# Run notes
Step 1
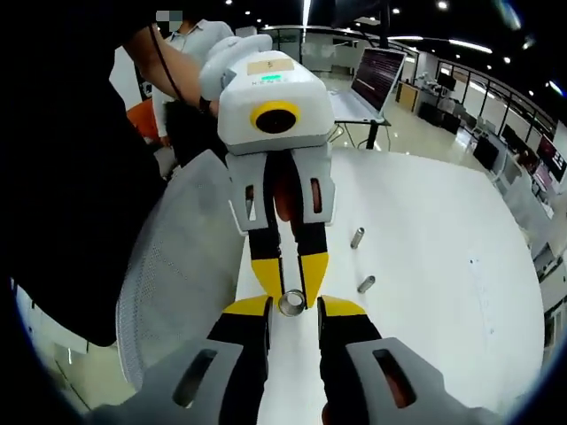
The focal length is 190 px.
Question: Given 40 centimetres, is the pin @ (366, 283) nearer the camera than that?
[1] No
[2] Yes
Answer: [2]

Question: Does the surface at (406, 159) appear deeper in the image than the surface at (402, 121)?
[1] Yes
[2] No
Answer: [2]

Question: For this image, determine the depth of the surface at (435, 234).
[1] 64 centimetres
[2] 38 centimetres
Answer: [2]

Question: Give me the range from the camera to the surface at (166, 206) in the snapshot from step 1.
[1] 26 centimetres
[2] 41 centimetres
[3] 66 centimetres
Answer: [1]

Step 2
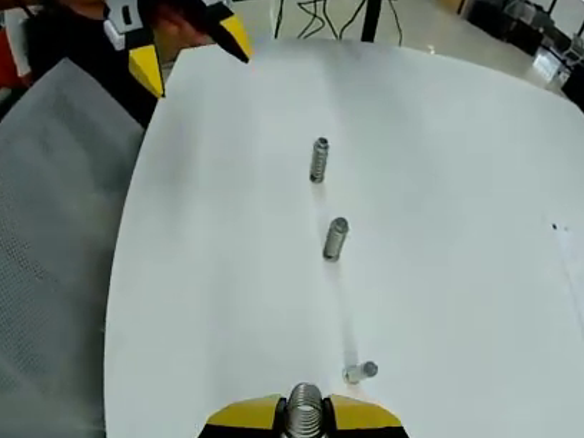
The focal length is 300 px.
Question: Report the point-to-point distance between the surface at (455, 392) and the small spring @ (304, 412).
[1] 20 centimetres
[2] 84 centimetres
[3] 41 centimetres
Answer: [1]

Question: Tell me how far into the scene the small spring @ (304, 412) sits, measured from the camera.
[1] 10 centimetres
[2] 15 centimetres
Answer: [1]

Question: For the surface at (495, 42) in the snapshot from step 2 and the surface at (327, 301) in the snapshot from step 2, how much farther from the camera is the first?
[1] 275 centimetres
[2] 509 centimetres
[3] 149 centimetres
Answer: [1]

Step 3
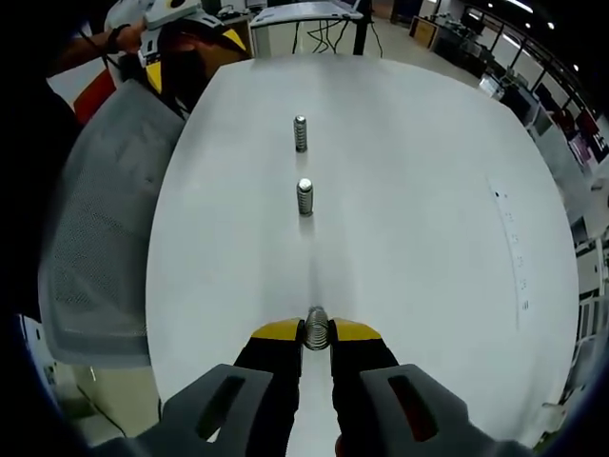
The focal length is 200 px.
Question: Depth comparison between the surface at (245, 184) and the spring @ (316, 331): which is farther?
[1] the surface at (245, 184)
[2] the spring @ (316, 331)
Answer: [1]

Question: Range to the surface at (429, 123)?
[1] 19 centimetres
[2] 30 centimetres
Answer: [2]

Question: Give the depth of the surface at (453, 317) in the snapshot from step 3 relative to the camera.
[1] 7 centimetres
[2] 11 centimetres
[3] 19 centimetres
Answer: [3]

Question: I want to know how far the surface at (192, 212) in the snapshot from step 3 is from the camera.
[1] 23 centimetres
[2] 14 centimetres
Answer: [1]

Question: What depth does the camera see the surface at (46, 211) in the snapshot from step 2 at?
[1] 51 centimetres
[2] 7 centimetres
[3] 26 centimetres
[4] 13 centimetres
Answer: [3]

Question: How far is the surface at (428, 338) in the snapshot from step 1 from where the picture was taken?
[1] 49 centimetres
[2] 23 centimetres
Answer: [2]

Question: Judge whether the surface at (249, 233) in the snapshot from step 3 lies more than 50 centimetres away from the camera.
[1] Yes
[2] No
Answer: [2]

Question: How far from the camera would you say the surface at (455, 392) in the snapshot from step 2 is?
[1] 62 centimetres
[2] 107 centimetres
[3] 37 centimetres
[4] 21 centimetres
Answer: [4]

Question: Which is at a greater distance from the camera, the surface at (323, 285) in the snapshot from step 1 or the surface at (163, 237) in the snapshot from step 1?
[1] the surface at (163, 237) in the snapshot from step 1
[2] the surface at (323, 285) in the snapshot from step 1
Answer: [2]

